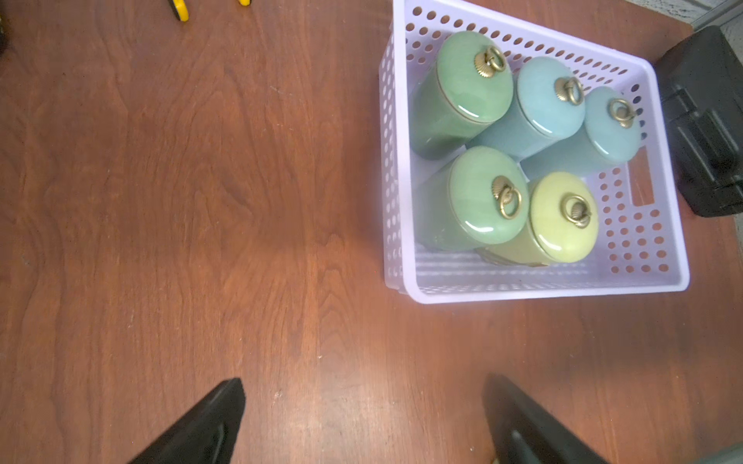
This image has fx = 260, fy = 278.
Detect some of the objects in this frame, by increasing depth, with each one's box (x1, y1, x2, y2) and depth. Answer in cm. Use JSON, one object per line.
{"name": "green ceramic jar", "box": [413, 147, 529, 251], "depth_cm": 20.7}
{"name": "green ceramic jar", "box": [409, 31, 514, 159], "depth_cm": 22.0}
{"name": "green ceramic jar", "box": [478, 172, 599, 266], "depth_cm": 22.7}
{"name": "light blue ceramic jar", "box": [467, 57, 585, 162], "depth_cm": 24.2}
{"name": "light blue ceramic jar", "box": [521, 86, 641, 180], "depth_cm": 26.3}

